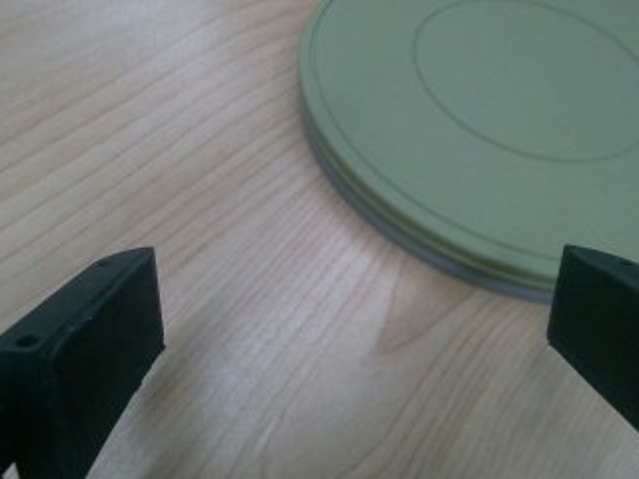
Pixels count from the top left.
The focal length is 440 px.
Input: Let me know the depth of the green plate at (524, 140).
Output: 13.6 cm
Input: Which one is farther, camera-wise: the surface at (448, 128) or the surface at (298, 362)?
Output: The surface at (448, 128)
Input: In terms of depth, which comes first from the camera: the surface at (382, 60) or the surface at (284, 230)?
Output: The surface at (284, 230)
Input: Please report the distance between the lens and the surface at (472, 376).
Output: 11.2 cm
